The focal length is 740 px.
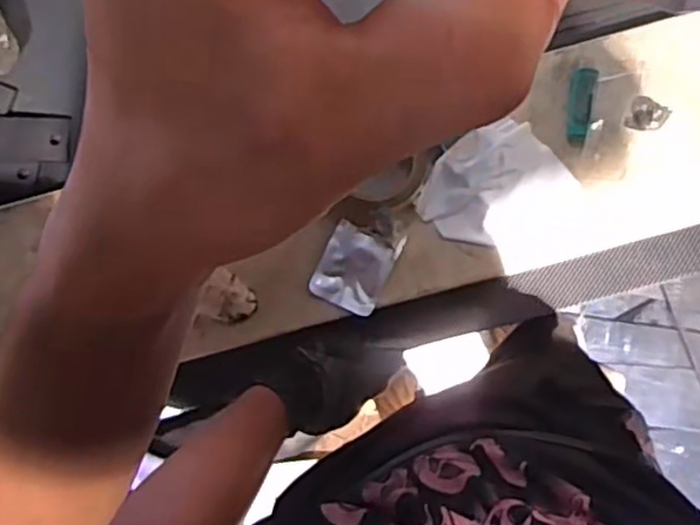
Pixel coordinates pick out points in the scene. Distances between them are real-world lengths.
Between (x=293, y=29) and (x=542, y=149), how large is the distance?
669 millimetres

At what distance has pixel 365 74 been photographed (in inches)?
4.50

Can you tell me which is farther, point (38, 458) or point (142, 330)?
point (38, 458)

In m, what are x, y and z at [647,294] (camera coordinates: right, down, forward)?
(0.630, 0.067, 1.559)

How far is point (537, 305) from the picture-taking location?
0.795 meters

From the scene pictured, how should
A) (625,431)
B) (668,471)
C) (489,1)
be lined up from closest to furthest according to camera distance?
1. (489,1)
2. (625,431)
3. (668,471)

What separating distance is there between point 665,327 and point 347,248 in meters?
1.050

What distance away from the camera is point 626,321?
1.569 metres

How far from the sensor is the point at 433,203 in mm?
754

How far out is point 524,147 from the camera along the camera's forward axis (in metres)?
0.748

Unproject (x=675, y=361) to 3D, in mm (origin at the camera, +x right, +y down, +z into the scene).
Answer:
(686, 208, 1549)

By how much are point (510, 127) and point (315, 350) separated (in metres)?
0.303

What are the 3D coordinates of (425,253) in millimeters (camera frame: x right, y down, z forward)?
(78, -10, 756)

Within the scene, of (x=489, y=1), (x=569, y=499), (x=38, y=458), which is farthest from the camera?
(x=569, y=499)

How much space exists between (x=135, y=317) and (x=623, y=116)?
0.680 meters

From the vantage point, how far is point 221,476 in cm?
59.2

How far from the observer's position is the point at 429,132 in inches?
4.57

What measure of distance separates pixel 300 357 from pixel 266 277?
9.0 centimetres

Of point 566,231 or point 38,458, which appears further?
point 566,231

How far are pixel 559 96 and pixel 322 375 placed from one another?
37.6 centimetres

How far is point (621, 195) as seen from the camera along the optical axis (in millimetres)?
746

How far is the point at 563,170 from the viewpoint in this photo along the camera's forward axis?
0.748m

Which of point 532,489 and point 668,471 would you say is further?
point 668,471
